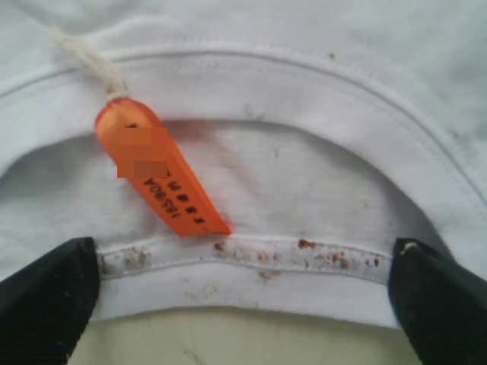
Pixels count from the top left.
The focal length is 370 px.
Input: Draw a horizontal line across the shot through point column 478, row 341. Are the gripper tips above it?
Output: Yes.
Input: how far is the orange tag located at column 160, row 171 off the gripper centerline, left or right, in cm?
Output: Should be 2.4 cm left.
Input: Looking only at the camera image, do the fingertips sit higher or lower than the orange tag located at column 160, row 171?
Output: The fingertips are lower in the camera image.
